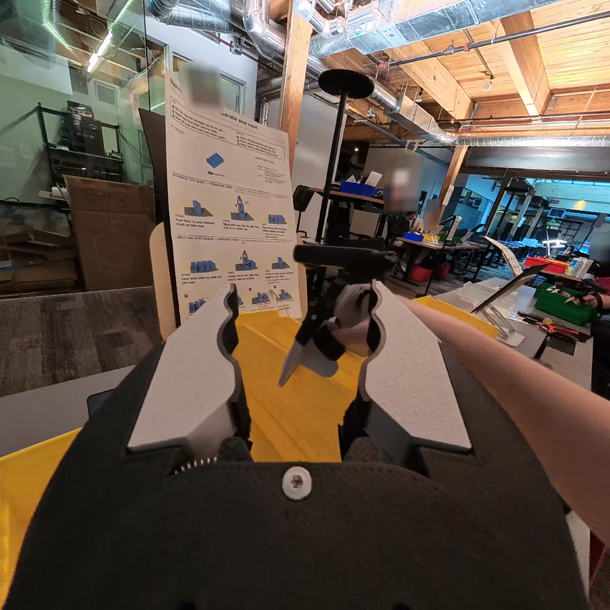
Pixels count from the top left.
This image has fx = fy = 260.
Of the spot at x=73, y=443 and the spot at x=351, y=54, which sits deeper in the scene?
A) the spot at x=351, y=54 B) the spot at x=73, y=443
=> A) the spot at x=351, y=54
Of the spot at x=339, y=550 and the spot at x=390, y=29, which sits deeper in the scene?
A) the spot at x=390, y=29 B) the spot at x=339, y=550
=> A) the spot at x=390, y=29
Of the spot at x=435, y=19 and the spot at x=44, y=488, which sits deeper in the scene?
A) the spot at x=44, y=488 B) the spot at x=435, y=19
=> B) the spot at x=435, y=19
Does the gap between the lens and the spot at x=258, y=93 exceed 2 metres?
A) No B) Yes
=> B) Yes
Judging from the image, how far is the spot at x=258, y=93 from the spot at x=73, y=443?
A) 3.26 metres B) 5.10 metres C) 7.99 metres D) 12.52 metres
=> B) 5.10 metres
Please compute the straight-line distance between the spot at x=44, y=488 and the spot at x=351, y=54.
A) 1.46 metres B) 2.91 metres C) 5.76 metres
=> C) 5.76 metres
